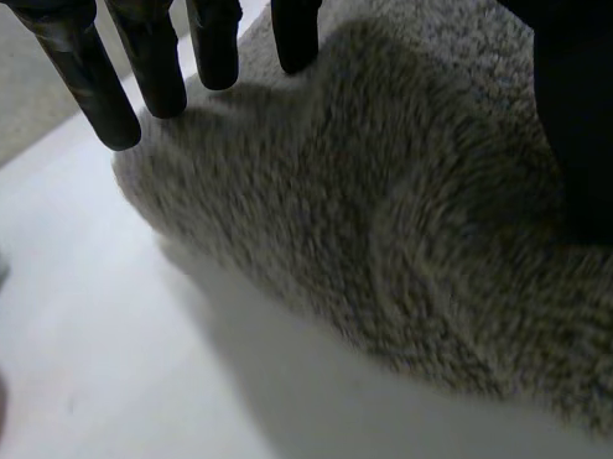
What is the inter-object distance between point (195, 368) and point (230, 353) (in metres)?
0.013

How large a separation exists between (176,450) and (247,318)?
4.7 centimetres

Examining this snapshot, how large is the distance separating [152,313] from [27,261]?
15.1 centimetres

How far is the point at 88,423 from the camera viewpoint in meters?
0.161

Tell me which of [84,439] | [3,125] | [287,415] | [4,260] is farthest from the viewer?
[3,125]

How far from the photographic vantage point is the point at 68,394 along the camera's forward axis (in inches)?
7.01

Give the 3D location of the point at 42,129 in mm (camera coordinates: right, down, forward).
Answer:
(-321, -122, 601)

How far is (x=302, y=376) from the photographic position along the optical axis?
0.138 metres

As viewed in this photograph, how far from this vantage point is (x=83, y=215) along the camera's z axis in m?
0.311

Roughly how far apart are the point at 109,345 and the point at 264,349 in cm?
7.6

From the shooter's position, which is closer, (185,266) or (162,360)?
(162,360)

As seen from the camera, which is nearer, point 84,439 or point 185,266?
point 84,439

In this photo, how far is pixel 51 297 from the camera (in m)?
0.245

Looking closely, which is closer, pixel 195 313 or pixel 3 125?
pixel 195 313

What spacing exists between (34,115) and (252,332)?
0.560 meters

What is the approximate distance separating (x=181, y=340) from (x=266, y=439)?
2.30 inches

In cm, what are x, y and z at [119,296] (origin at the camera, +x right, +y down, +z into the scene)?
(-8.3, 3.0, 21.4)

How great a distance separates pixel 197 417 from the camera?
14.2 cm

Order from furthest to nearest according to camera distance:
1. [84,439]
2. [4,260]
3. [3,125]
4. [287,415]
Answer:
[3,125] > [4,260] > [84,439] > [287,415]

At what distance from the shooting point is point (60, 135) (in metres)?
0.559

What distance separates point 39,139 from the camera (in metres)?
0.601

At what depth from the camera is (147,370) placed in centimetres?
16.8

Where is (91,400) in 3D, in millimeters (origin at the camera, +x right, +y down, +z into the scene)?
(-77, 61, 170)
